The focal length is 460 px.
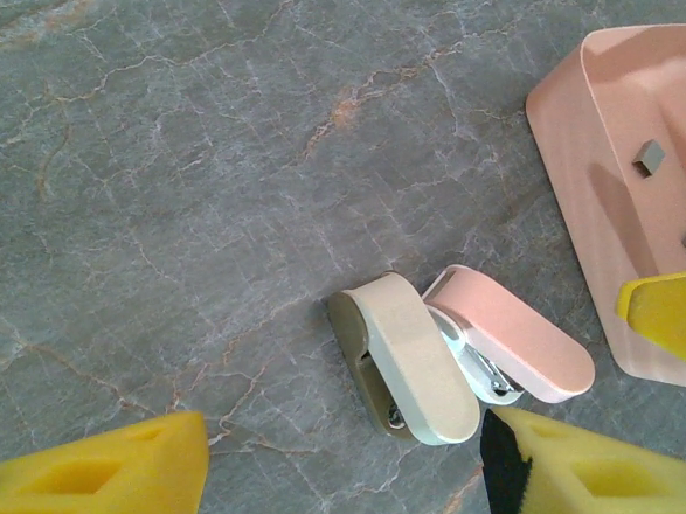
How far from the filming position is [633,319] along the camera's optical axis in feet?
0.482

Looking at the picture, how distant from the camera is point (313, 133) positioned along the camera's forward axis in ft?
0.665

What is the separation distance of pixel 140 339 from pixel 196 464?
0.271 ft

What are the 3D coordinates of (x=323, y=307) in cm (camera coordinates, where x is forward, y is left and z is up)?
(18.8, 0.8, -2.1)

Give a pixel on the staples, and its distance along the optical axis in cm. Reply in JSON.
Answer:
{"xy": [649, 158], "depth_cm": 27.8}

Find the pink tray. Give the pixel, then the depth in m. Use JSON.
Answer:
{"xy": [589, 122], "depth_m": 0.216}

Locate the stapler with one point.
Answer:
(464,353)

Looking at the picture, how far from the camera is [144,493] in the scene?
0.068 meters

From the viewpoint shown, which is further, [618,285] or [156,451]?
[618,285]

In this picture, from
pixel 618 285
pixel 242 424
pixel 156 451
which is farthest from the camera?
pixel 618 285

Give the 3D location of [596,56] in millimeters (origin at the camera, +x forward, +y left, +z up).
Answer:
(249, -137, 108)

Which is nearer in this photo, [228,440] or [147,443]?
[147,443]

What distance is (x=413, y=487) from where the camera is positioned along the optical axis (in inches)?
7.32

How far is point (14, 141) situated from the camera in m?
0.157

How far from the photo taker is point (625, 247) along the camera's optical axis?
0.705ft

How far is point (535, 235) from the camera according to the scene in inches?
9.46

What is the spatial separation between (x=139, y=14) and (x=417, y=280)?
160mm

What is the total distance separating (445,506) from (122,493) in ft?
0.536

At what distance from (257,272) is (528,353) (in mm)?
107

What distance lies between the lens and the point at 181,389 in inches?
6.34
